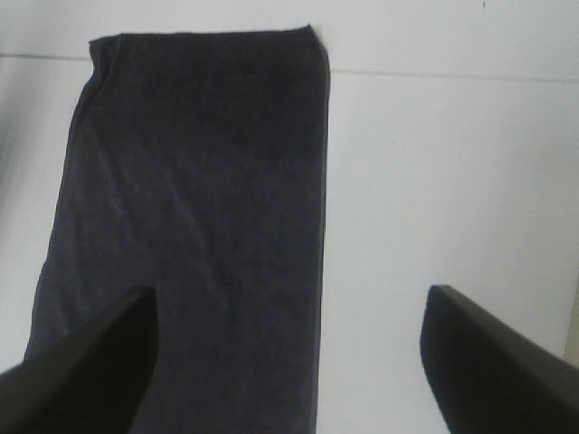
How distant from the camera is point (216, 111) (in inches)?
20.97

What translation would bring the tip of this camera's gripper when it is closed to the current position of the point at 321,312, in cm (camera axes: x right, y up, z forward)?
(3.2, -8.2, 34.1)

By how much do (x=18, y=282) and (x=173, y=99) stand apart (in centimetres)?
28.2

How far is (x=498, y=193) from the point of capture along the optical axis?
1.481ft

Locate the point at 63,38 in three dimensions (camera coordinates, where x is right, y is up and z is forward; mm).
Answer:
(-294, 212, 595)

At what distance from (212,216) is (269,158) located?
9.1 cm

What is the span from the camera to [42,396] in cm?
6.7

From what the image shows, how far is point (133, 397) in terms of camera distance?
10.2 cm

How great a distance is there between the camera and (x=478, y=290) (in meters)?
0.439

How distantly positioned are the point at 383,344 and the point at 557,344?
15.6cm

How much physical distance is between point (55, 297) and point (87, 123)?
0.698 ft

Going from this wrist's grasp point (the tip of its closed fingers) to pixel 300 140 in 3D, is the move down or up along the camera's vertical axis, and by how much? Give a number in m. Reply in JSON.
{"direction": "up", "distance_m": 0.099}

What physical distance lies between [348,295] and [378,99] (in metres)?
0.215

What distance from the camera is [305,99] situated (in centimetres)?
51.4

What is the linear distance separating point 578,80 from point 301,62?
0.286m

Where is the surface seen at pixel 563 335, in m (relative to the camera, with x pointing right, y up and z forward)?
(0.250, -0.123, 0.418)

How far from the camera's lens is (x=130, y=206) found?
20.78 inches

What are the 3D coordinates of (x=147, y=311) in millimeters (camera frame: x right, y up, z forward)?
(-34, -27, 110)

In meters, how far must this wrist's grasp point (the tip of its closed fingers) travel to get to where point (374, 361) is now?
0.352

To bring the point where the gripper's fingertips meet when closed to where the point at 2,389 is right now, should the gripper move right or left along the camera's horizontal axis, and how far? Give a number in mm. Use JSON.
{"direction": "left", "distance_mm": 45}

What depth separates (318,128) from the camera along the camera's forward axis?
1.650 ft

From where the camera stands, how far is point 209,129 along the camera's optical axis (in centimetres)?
52.9
